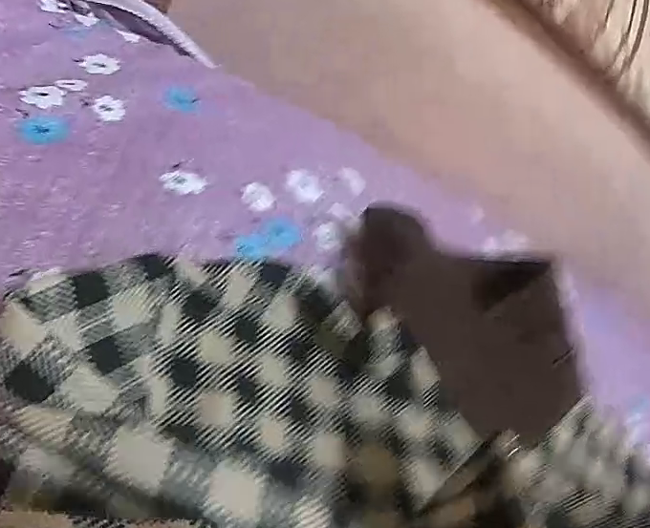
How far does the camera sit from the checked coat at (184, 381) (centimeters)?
20.0
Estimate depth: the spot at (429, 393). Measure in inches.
11.1
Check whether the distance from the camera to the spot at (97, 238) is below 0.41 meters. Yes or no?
Yes
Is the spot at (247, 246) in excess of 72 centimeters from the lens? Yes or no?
No
